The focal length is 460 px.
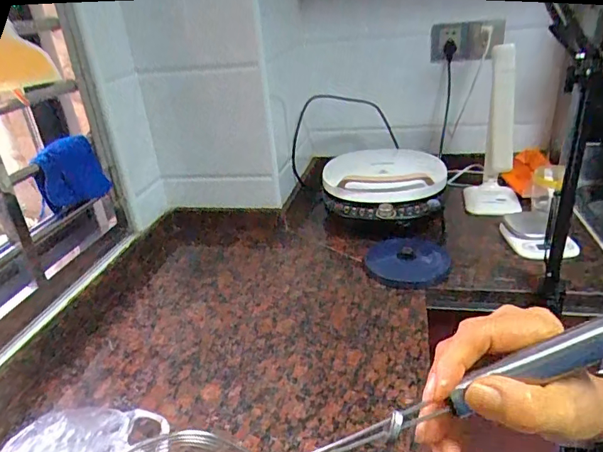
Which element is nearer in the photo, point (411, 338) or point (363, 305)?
point (411, 338)

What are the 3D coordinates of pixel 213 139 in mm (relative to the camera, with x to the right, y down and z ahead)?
(-200, -199, 1048)

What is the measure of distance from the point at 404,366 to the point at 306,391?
0.484 ft

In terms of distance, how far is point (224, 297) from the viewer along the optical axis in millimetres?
861

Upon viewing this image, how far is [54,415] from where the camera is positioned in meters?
0.521

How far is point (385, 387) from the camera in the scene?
2.082ft

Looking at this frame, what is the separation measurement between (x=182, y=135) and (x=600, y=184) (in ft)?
3.086

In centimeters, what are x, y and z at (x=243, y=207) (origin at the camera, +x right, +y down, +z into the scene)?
(-13.7, -4.4, 107.9)

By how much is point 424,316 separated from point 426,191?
319 millimetres

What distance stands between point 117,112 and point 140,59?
0.411 feet

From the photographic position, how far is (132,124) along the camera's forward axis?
3.356 feet

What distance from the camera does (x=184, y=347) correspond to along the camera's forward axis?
73.7cm

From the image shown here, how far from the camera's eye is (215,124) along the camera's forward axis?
1020 millimetres

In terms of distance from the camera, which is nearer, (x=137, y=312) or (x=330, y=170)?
(x=137, y=312)

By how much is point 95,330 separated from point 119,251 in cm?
19.4

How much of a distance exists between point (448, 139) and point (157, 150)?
0.744 metres

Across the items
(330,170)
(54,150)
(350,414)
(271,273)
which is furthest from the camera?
(330,170)

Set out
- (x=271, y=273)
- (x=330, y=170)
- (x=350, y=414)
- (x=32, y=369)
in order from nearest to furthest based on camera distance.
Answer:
(x=350, y=414)
(x=32, y=369)
(x=271, y=273)
(x=330, y=170)

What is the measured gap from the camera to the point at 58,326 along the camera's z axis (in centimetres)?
75.4

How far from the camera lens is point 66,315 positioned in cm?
77.5

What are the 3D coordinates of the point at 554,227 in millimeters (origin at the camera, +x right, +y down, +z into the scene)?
(439, 3, 796)

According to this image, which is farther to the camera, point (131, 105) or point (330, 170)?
point (330, 170)

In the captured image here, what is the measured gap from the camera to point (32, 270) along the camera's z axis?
74.4 cm
